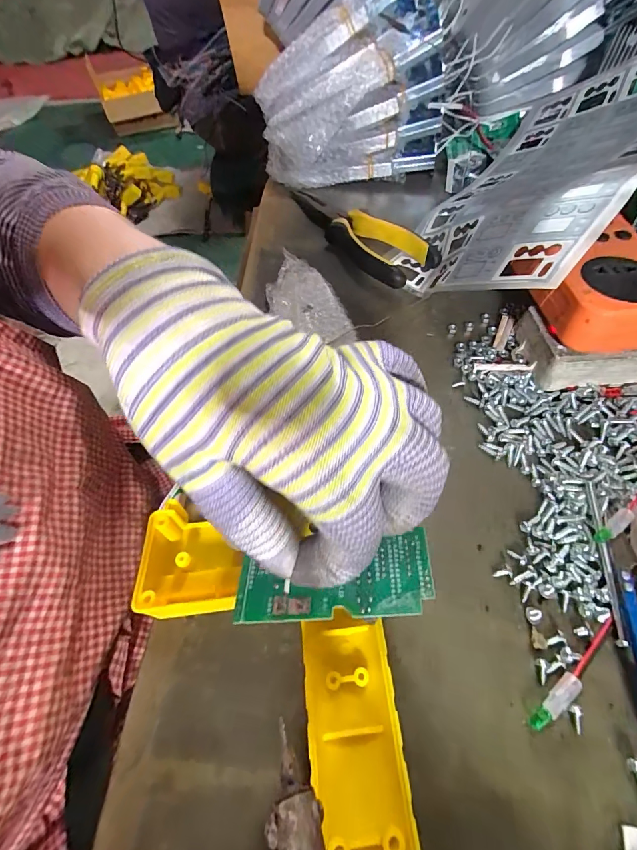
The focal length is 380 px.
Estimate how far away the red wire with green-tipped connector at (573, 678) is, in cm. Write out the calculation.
Edge pixels: (613, 623), (530, 727)
True size across the line of sight ≈ 5.7 cm
Apparent size = sqrt((613 - 530)^2 + (727 - 623)^2) = 133 px
Distance from the camera = focal length * true size / apparent size = 380 * 5.7 / 133 = 16.3 cm
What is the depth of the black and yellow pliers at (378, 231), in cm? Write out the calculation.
Edge pixels: (290, 192), (438, 266)
True size across the line of sight ≈ 15.5 cm
Apparent size = sqrt((438 - 290)^2 + (266 - 192)^2) = 165 px
Distance from the camera = focal length * true size / apparent size = 380 * 15.5 / 165 = 35.7 cm
